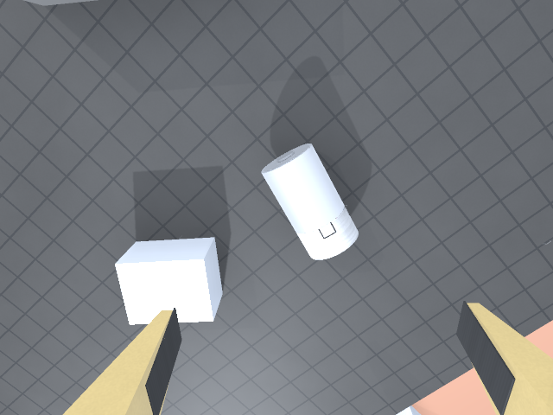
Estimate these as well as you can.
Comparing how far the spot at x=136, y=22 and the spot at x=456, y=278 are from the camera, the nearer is the spot at x=136, y=22.
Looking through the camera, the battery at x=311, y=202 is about 0.212m away.
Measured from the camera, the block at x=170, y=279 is 0.233m away.
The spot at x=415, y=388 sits 0.291m from the camera.
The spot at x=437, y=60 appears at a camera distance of 0.216m.
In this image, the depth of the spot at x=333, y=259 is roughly 0.259m.
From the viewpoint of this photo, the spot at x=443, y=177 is 0.237m away.
